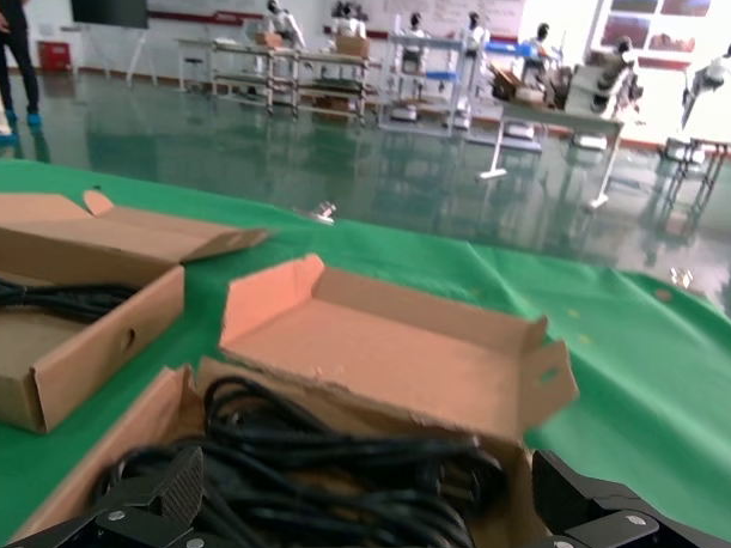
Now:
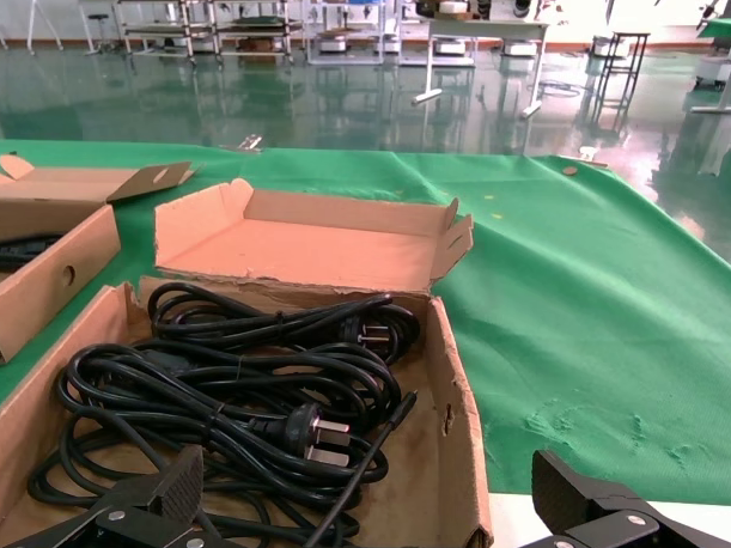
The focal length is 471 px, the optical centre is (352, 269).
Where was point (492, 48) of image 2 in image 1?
[561, 136]
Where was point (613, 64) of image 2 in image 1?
[687, 168]
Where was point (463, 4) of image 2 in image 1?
[539, 92]
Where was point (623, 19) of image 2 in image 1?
[701, 126]
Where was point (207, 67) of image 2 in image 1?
[282, 118]
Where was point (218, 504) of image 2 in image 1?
out of view
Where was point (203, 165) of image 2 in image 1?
[277, 230]
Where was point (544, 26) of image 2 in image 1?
[620, 124]
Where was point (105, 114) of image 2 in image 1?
[182, 148]
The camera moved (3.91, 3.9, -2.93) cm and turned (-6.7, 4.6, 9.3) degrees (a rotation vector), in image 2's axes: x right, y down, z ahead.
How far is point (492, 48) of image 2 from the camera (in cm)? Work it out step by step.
Match in image 1: (561, 136)
Lens distortion: small
Without the rotation = (561, 136) rotated by (6.7, -4.6, -9.3) degrees = (497, 49)
Parallax in x = 497 − 492 = 5 px, too small to triangulate
Depth by eye ≈ 481.1 cm
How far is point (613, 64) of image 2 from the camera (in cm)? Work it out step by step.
Match in image 1: (687, 168)
Lens distortion: small
Without the rotation = (687, 168) rotated by (6.7, -4.6, -9.3) degrees = (620, 66)
Parallax in x = 620 − 613 = 7 px, too small to triangulate
Depth by eye ≈ 393.2 cm
